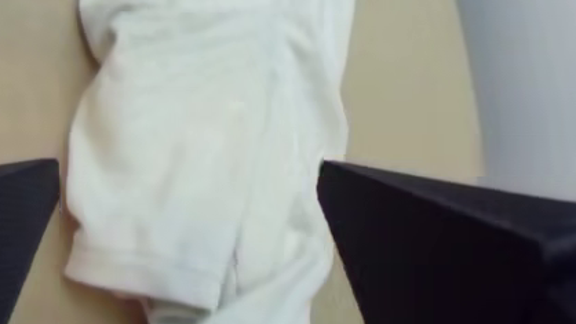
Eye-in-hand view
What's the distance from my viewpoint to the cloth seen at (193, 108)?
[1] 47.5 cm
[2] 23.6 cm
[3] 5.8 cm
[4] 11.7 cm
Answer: 2
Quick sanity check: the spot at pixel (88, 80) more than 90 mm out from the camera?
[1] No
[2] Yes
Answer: 2
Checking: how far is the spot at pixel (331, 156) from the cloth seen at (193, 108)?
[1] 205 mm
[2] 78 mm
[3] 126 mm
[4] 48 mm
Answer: 3
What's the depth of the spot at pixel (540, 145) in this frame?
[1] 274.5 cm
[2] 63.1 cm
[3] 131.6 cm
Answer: 2
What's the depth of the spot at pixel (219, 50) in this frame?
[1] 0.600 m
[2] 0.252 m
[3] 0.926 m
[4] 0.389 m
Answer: 2
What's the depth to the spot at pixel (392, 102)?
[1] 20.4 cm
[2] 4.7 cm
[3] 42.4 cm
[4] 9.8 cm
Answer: 3
